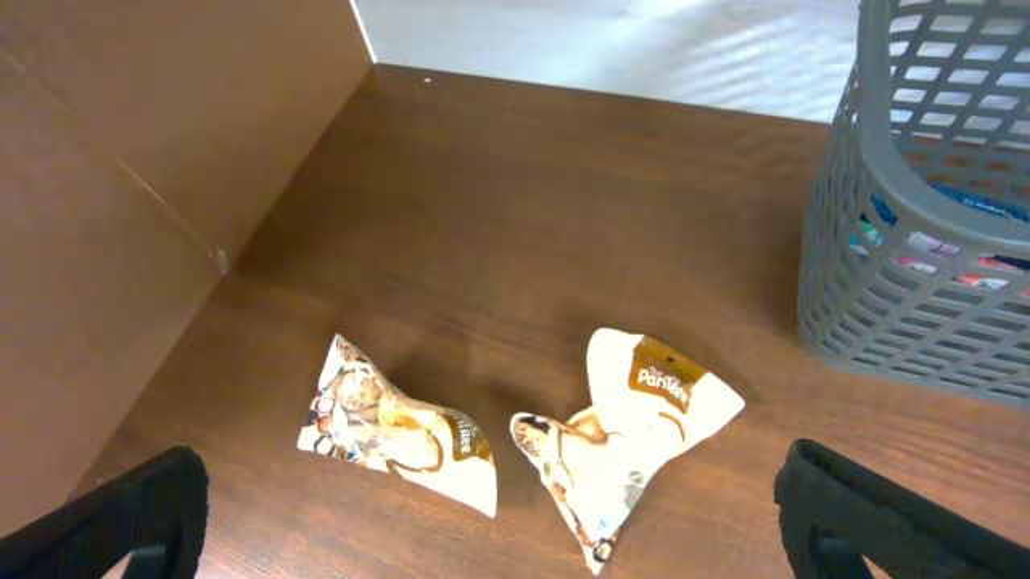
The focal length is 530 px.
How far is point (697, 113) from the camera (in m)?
0.706
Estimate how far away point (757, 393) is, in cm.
50.9
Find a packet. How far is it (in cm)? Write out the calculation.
Location: (398, 435)
Edges: (318, 391), (492, 453)
Size in the image = √((492 - 318)² + (453 - 391)²) = 185 px
True size ≈ 18.0 cm
Distance from the camera = focal length · true size / size in the image = 530 · 18.0 / 185 = 51.6 cm
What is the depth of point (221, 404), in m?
0.574
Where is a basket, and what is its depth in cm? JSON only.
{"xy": [913, 291], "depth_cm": 34.2}
